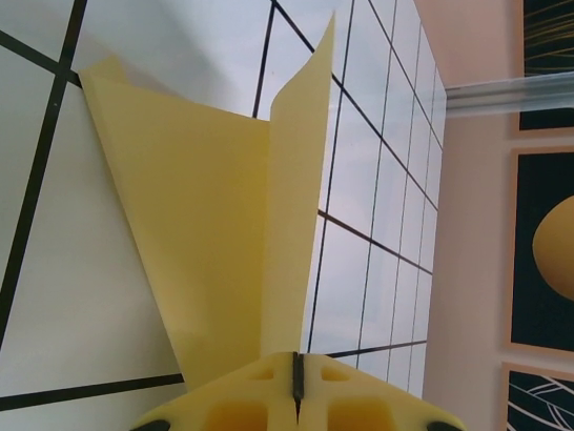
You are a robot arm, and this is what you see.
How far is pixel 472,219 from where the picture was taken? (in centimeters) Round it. 69 centimeters
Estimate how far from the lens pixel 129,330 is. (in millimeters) 155 millimeters
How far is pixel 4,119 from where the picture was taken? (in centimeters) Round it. 12 centimeters
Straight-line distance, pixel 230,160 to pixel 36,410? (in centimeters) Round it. 12 centimeters
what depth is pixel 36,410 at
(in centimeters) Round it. 13 centimeters
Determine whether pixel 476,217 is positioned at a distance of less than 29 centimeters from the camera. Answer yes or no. no
